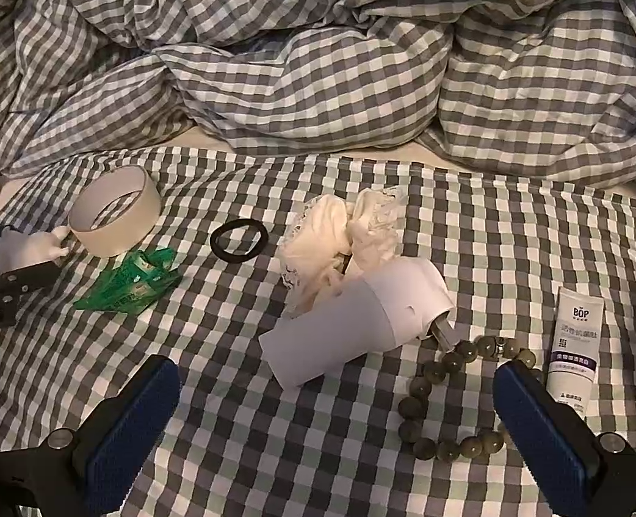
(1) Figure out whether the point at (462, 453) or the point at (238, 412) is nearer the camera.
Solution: the point at (462, 453)
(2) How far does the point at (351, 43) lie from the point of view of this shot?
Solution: 26.3 centimetres
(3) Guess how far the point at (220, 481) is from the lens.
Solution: 16.3 centimetres
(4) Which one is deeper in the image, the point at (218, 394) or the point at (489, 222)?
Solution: the point at (489, 222)
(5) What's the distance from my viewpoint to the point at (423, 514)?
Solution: 14.5 centimetres
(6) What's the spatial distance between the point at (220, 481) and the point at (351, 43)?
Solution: 30.9 centimetres
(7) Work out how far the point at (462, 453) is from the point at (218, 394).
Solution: 13.3 centimetres
